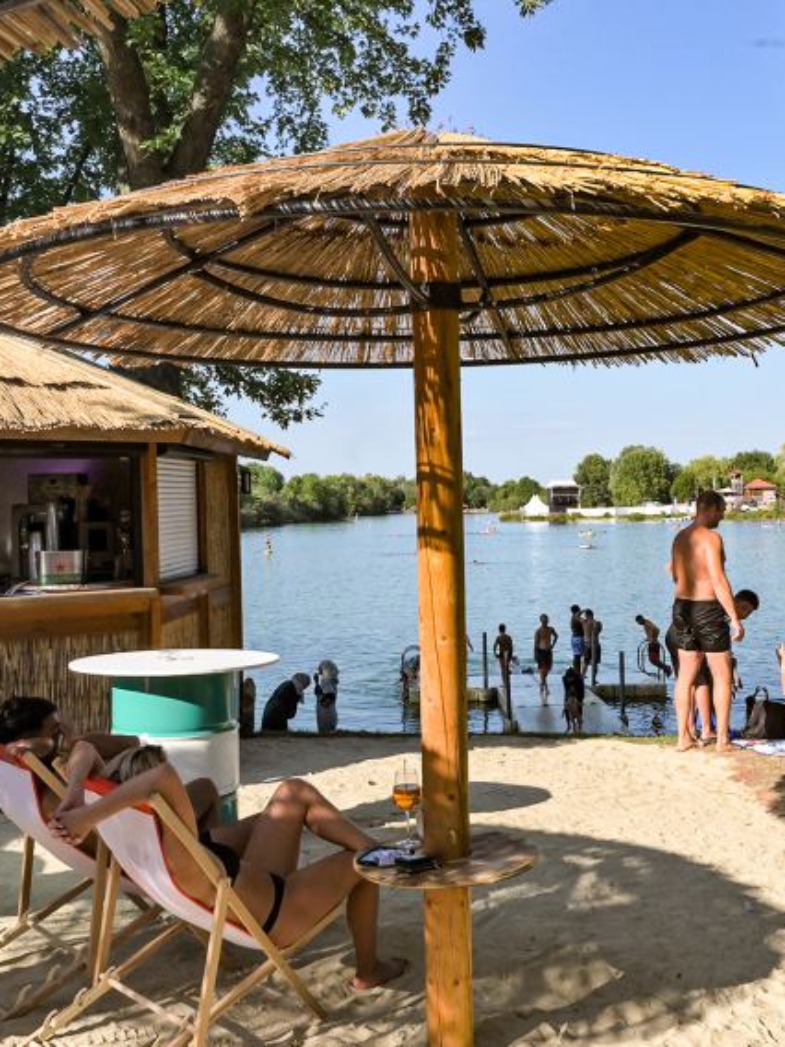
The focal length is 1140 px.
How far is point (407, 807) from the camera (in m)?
3.61
